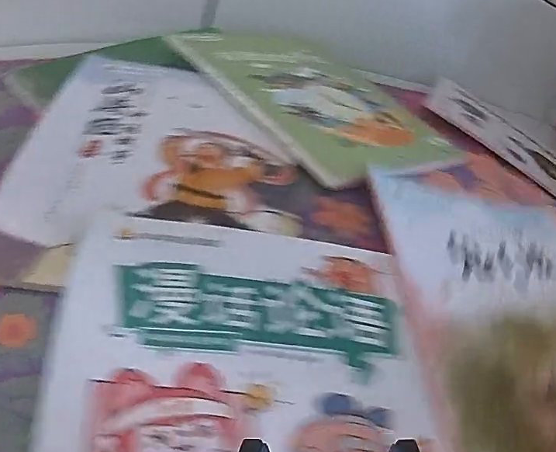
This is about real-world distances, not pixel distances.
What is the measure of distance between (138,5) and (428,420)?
0.442 m

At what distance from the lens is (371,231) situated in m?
0.277

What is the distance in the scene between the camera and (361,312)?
218mm

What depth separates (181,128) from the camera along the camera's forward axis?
0.983 ft

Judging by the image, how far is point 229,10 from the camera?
457mm

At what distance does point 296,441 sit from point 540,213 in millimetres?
311

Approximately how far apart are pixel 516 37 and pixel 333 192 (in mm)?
418

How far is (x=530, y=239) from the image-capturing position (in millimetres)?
326

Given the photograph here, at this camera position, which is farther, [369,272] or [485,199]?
[485,199]

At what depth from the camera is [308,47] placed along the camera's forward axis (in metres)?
0.476

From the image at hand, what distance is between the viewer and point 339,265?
23.8 centimetres

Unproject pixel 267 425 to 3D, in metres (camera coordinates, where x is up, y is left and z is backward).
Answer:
(-0.072, 0.005, -0.164)

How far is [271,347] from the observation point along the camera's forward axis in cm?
19.0

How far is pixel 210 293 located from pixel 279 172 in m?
0.112

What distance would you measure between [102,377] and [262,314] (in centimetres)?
7.3

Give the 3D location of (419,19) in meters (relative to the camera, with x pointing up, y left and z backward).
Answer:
(0.245, -0.152, -0.498)

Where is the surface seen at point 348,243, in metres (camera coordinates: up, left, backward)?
(-0.009, -0.039, -0.263)

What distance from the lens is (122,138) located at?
0.912 feet

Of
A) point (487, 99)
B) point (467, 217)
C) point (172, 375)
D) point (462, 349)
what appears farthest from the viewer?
point (487, 99)

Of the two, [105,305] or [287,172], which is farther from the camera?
[287,172]

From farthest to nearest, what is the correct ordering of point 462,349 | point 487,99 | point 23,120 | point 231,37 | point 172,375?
point 487,99 → point 231,37 → point 23,120 → point 462,349 → point 172,375

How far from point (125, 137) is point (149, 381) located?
0.546ft

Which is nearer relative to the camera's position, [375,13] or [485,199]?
[485,199]
